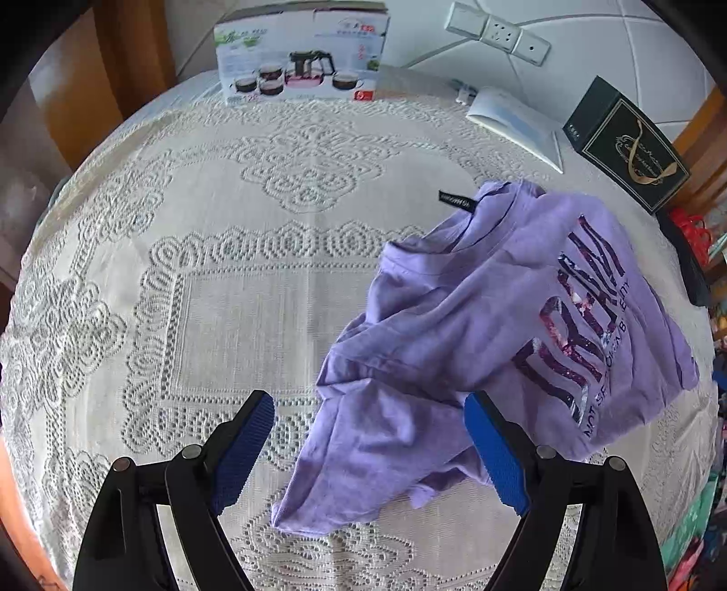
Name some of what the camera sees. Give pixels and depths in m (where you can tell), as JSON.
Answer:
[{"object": "tea-set box", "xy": [300, 50]}, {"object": "lace tablecloth", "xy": [236, 309]}, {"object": "dark green gift box", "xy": [627, 146]}, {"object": "crumpled purple T-shirt", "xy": [491, 337], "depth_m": 0.188}, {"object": "white flat pack", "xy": [514, 123], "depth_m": 0.325}]

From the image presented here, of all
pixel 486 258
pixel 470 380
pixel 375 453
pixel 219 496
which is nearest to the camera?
pixel 219 496

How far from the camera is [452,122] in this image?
311 millimetres

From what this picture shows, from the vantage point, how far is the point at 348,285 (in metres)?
0.20

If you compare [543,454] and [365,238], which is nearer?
[543,454]

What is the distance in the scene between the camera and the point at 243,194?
22.2 cm

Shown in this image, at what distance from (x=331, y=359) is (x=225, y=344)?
0.255 ft

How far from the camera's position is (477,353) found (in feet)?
0.60

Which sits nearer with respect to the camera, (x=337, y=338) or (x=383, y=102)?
(x=337, y=338)

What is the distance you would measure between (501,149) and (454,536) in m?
0.44

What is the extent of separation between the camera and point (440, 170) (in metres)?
0.26

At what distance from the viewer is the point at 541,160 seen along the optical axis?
1.037 ft

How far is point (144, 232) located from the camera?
0.20 metres

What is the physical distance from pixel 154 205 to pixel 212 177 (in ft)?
0.23

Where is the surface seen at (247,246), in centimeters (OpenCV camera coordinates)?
(-9.6, -5.5, 20.5)

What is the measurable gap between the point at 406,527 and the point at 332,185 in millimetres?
284

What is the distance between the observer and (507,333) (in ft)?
0.62

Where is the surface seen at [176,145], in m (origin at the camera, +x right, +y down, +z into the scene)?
(-0.240, -0.212, 0.241)
